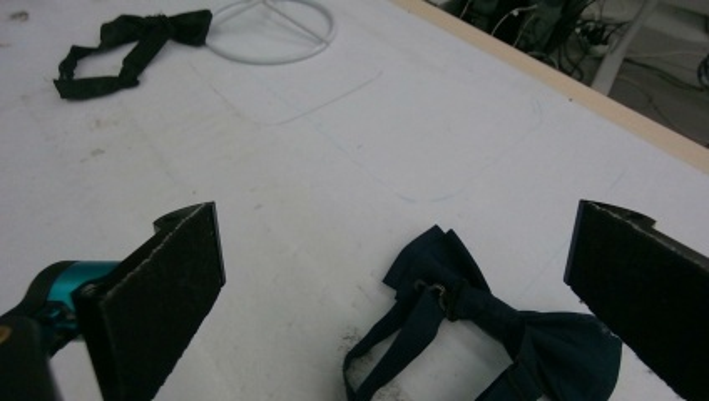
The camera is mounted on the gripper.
- Distance from camera to point (x=641, y=124): does it exceed 30 inches? Yes or no?
- no
- Checking: how far is point (x=641, y=124) from point (x=504, y=177)? Round it. Tell me briefly.
- That's roughly 7 inches.
- I'd like the distance from the camera to point (x=122, y=361). Round it. Tell me briefly.
- About 2 inches from the camera.
- Estimate how far from the lens point (x=380, y=151) is. Round it. Tell me briefly.
- Close to 11 inches.
- How much further from the lens than point (x=504, y=177) is point (x=367, y=101)? Round it. Tell me briefly.
- The gap is 2 inches.
- i need the depth for point (x=51, y=134)
Round it. Tell me briefly.
- It's 11 inches away.
